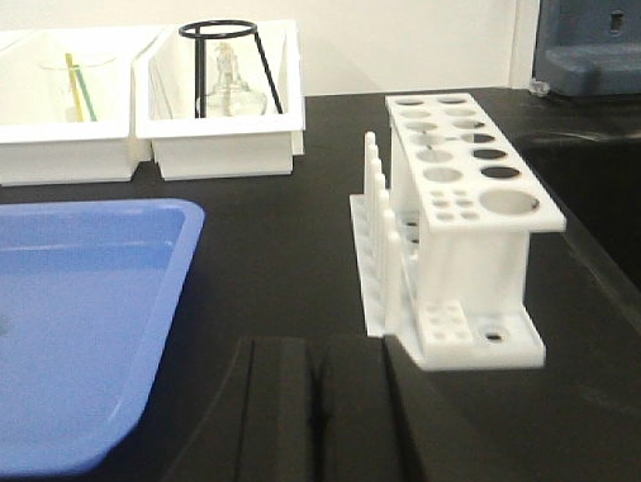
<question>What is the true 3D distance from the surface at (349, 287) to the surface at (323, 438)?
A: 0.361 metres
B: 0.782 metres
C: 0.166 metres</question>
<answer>A</answer>
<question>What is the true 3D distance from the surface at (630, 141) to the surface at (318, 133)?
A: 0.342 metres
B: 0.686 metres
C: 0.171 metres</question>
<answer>A</answer>
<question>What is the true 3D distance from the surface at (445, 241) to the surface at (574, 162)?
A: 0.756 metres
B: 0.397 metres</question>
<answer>B</answer>
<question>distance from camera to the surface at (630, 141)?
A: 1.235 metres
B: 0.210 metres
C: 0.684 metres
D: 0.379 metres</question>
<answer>C</answer>
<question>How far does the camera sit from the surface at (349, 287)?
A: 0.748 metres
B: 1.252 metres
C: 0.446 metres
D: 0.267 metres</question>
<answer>C</answer>
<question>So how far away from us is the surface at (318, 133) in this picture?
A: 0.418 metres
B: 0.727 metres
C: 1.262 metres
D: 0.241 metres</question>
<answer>B</answer>
